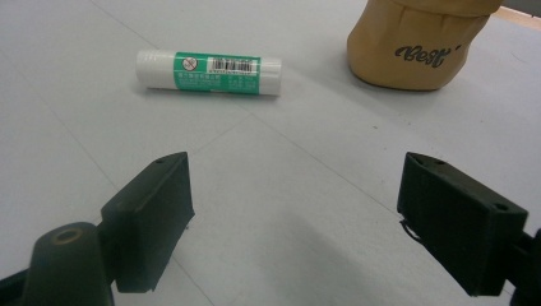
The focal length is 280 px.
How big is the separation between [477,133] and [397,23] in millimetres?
93

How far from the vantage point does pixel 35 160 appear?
0.511 feet

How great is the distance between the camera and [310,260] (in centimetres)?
12.9

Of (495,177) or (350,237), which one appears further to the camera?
(495,177)

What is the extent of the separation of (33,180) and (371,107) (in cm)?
21.2

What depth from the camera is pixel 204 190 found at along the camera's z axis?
14.9cm

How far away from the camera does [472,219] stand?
0.221ft

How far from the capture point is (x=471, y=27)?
17.1 centimetres

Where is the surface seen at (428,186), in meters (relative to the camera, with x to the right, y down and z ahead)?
(0.046, 0.010, 0.081)

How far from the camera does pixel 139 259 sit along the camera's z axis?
0.216ft

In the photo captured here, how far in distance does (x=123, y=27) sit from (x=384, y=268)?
283 mm

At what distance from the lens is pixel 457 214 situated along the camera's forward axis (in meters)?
0.071

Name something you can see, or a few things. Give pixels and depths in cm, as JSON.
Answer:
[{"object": "glue stick", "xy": [207, 72], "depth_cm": 18.2}]

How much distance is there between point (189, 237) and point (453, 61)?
0.659ft

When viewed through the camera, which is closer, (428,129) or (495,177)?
(495,177)

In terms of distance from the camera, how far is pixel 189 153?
6.47 inches

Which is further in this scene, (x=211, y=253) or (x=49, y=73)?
(x=49, y=73)

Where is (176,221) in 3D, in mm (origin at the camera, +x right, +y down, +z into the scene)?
(-29, 21, 85)
